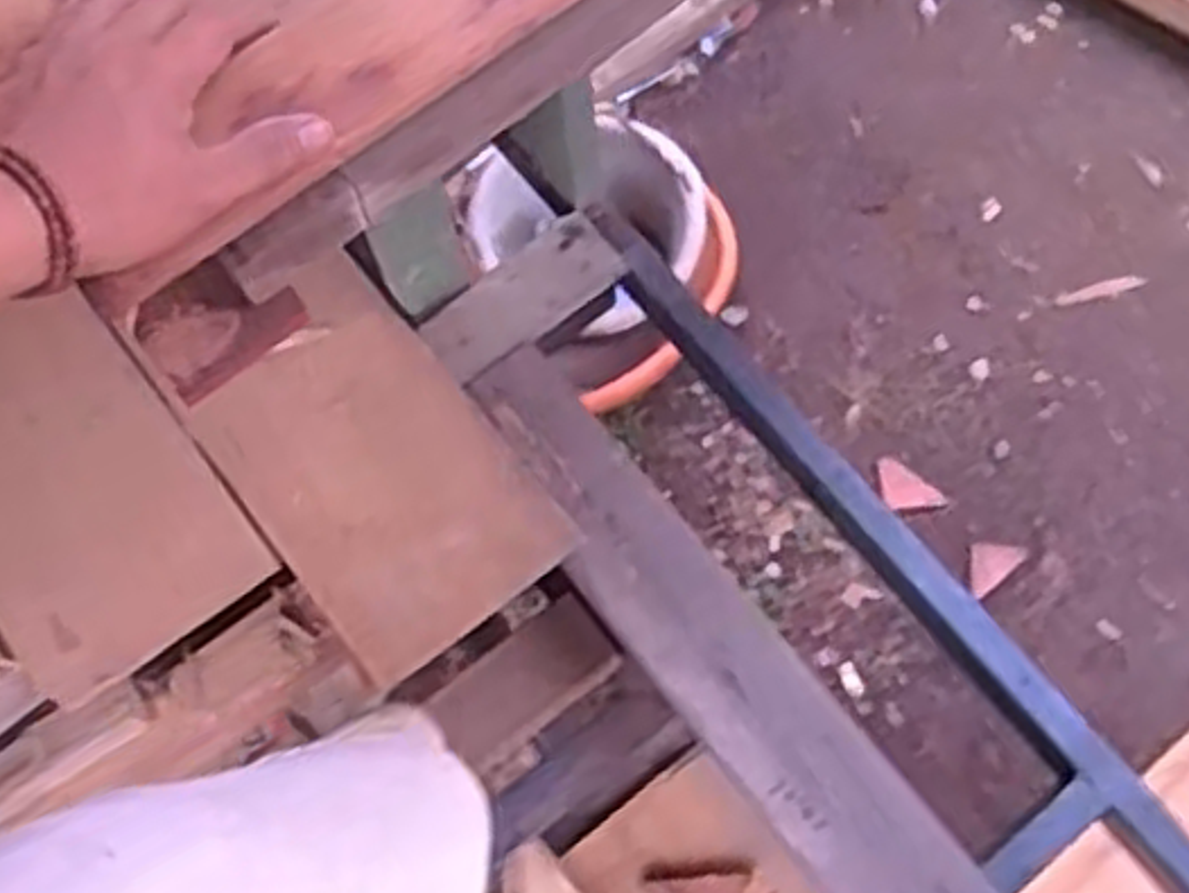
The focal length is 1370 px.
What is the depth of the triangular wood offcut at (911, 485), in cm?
171.7
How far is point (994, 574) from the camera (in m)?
1.651
